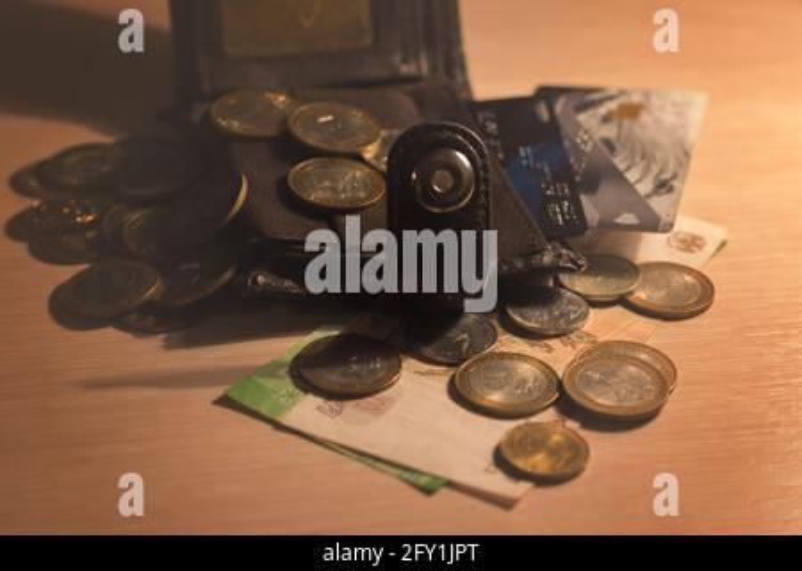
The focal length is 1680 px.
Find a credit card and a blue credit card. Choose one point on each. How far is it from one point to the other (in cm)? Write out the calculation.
Credit card: at (628, 152), depth ≈ 51.1 cm
Blue credit card: at (535, 161), depth ≈ 48.9 cm
Difference across the image ≈ 3.0 cm
Depth difference = 51.1 - 48.9 = 2.2 cm
Straight-line distance = sqrt(difference across the image^2 + depth difference^2) = sqrt(3.0^2 + 2.2^2) = 3.7 cm
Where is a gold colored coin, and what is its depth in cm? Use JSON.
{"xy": [348, 364], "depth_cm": 42.4}
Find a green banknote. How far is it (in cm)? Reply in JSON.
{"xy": [287, 395], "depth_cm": 41.8}
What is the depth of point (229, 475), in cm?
39.6
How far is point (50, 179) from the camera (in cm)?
50.6
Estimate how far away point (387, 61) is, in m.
0.54
